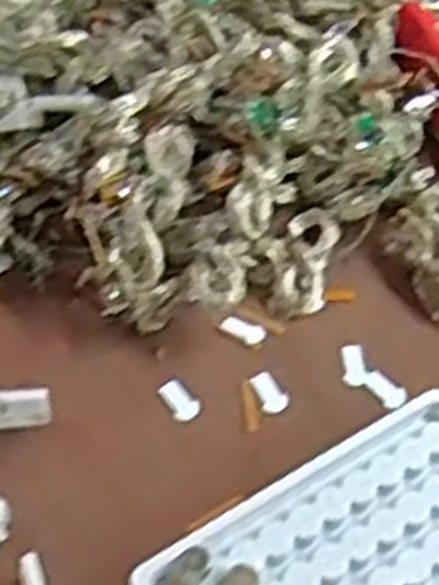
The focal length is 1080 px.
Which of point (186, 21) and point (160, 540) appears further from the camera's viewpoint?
point (186, 21)

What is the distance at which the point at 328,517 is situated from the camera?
0.389 m

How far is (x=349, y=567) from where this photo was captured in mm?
379

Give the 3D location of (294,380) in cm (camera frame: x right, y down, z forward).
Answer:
(3.0, 3.5, 43.9)

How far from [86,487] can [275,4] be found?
23.8cm

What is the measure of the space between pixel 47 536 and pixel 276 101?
0.659 ft

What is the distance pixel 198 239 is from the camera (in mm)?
451

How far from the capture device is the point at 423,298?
17.89 inches

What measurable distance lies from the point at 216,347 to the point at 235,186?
66 millimetres

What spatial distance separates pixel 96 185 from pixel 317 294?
0.103 meters

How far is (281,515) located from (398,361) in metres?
0.088

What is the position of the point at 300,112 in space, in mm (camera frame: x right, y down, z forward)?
(35, -79, 469)

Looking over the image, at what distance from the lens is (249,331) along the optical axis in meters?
0.449

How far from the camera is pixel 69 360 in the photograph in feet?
1.463

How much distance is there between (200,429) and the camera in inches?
16.86

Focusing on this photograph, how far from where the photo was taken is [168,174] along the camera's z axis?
0.454 metres

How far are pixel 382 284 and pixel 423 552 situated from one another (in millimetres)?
121

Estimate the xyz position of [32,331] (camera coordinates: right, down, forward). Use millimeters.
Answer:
(-76, 15, 454)

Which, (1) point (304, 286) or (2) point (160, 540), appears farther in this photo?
(1) point (304, 286)

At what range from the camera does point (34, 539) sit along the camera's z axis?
0.407 meters
